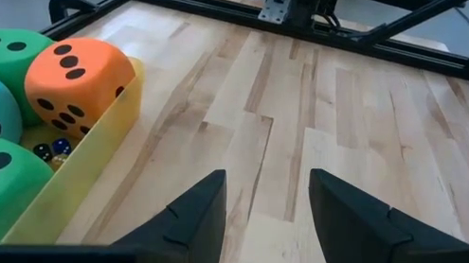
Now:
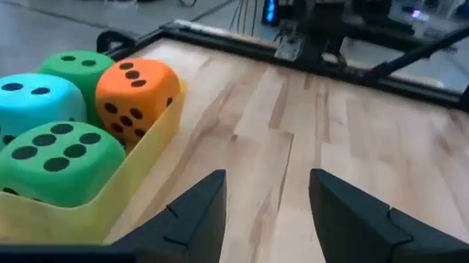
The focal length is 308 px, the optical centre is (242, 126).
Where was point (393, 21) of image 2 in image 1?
out of view
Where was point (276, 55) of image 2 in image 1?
[259, 18]
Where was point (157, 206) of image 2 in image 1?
[104, 223]
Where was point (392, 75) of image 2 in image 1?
[391, 39]
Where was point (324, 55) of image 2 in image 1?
[314, 16]
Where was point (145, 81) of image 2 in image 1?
[84, 71]
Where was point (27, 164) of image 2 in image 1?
out of view
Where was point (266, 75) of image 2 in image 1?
[247, 43]
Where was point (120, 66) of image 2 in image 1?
[55, 50]
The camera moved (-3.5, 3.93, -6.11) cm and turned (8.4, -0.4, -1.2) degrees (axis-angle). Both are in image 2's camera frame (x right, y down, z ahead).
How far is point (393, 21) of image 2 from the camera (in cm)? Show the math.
Same point in image 1: out of view, so can't triangulate
Estimated depth ≈ 98.1 cm
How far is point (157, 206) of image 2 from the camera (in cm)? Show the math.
Same point in image 1: (104, 223)
Lens distortion: small
Without the rotation = (104, 223) rotated by (-8.4, 0.4, 1.2) degrees = (96, 272)
Shift in y = 272 − 206 = 66 px
Pixels from centre = 272 − 126 = 146 px
Depth = (focal length × move down − pixels from centre × move ahead) ÷ shift = (308 × 3.93 − 146 × (-6.11)) ÷ 66 = (1210.44 − (-892.06)) ÷ 66 = 2102.5 ÷ 66 = 31.9 cm
